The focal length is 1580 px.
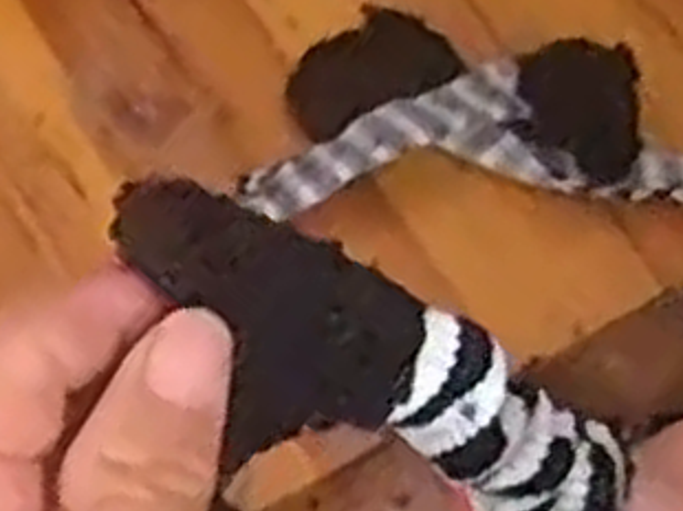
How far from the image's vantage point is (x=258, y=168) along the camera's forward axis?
26.28 inches

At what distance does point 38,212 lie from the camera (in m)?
0.66

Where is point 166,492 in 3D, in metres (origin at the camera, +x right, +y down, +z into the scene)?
(-0.028, 0.038, 0.253)

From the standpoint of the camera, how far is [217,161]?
0.67 m

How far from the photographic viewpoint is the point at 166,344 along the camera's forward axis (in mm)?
263

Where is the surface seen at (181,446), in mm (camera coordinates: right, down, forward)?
(-26, 31, 257)

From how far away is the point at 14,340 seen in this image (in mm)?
259

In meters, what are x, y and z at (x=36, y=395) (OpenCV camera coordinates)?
(-0.051, 0.023, 0.259)

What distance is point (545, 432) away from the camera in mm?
314

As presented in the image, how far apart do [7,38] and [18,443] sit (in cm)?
47.4

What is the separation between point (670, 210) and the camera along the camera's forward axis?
2.174 feet

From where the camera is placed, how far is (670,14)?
2.381ft

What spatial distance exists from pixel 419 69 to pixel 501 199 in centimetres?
6.7

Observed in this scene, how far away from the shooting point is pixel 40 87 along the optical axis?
2.266ft
